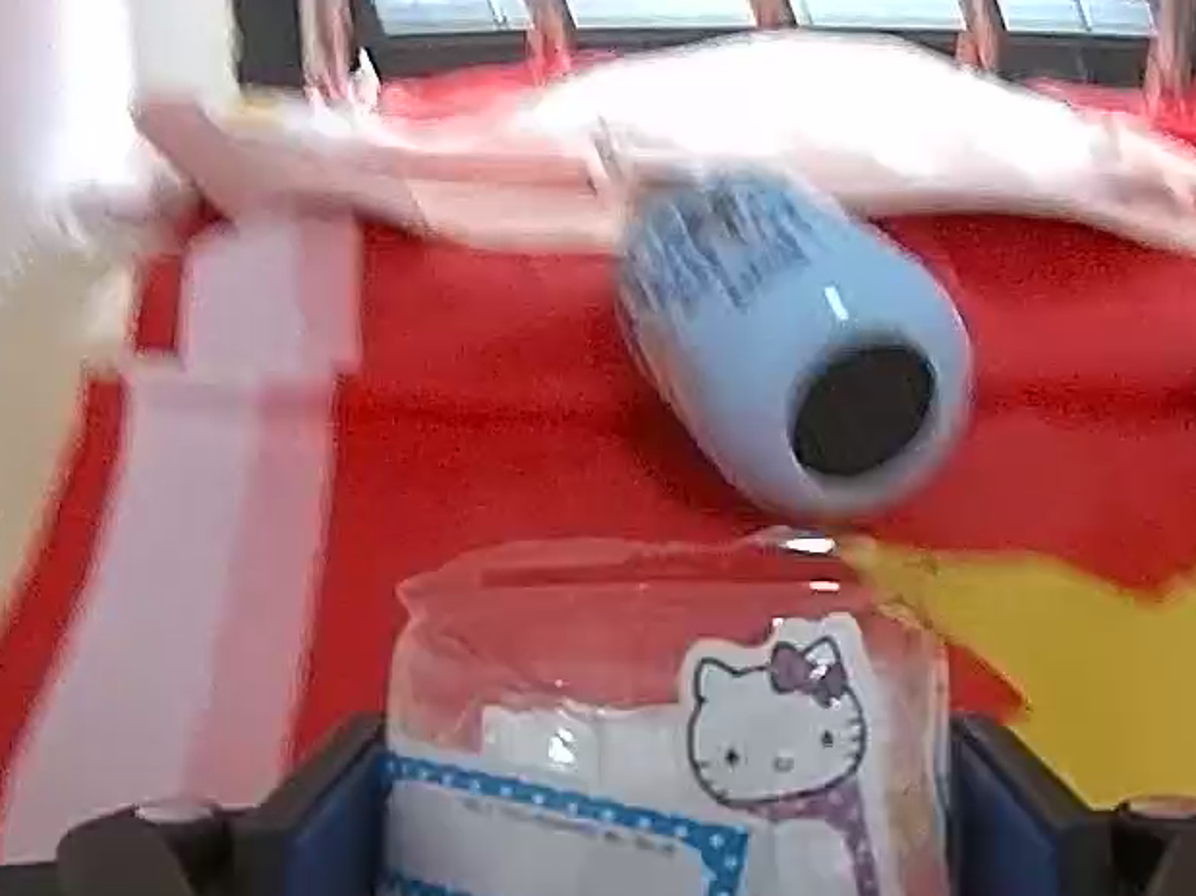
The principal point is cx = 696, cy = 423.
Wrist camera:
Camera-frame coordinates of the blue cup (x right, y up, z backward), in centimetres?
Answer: (3.1, 1.1, -37.9)
